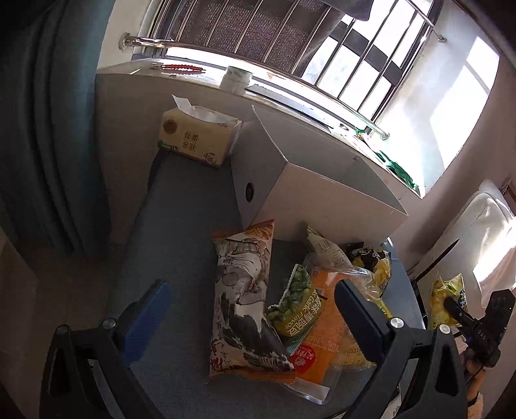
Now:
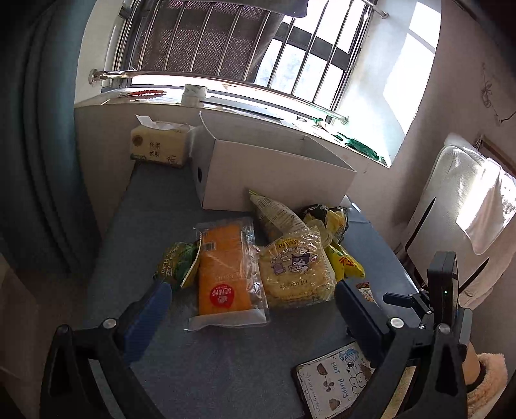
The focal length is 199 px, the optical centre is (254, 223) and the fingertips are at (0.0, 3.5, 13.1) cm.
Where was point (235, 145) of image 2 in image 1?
[306, 172]
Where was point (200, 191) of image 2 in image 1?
[245, 209]
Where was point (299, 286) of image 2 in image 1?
[354, 353]
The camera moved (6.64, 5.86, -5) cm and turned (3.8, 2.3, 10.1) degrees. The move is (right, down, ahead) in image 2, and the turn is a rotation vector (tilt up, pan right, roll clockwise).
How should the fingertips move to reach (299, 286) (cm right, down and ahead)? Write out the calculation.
Match in image 1: (354, 353)
Lens distortion: too large to triangulate
Estimated depth ≈ 19.3 cm
Right of the camera ≈ 4.7 cm
Down from the camera ≈ 6.5 cm
From the fingertips = (right, down, depth) − fingertips = (4.7, 6.5, 19.3) − (0.0, 3.5, 13.1) = (4.7, 3.0, 6.2) cm
If I closed now, would that point be between the fingertips? no
